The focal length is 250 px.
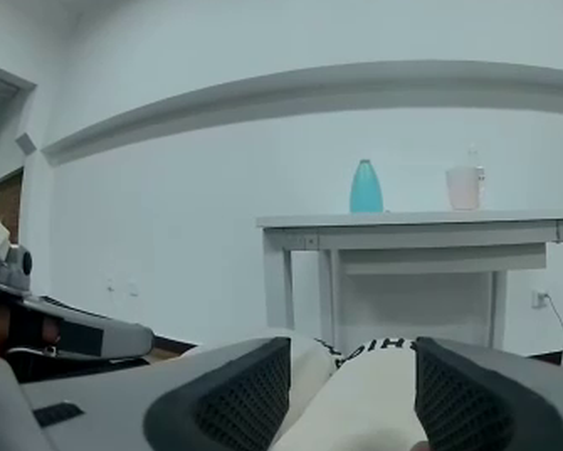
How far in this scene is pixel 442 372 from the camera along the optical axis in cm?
6.8

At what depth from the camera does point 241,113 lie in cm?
136.6

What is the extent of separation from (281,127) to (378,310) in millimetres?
1002

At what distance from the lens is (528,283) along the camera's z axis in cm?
75.6

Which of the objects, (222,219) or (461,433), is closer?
(461,433)

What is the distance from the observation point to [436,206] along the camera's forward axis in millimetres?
946

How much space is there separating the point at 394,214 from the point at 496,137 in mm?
896

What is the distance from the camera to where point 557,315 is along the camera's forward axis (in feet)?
2.241

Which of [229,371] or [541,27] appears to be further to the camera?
[541,27]

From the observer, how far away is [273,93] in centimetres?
129.0

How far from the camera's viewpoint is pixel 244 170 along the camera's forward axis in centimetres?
133.6

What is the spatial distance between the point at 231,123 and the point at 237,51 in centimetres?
39.4

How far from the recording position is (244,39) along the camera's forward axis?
122.2 centimetres

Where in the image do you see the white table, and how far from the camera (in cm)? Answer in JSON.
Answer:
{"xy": [422, 224], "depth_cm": 45.0}

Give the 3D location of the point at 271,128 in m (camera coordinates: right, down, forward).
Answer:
(-0.065, -0.496, 1.283)

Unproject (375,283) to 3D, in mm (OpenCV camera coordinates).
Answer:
(394, 255, 1021)

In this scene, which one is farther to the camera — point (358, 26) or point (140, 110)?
point (140, 110)

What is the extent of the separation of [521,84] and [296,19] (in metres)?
1.194
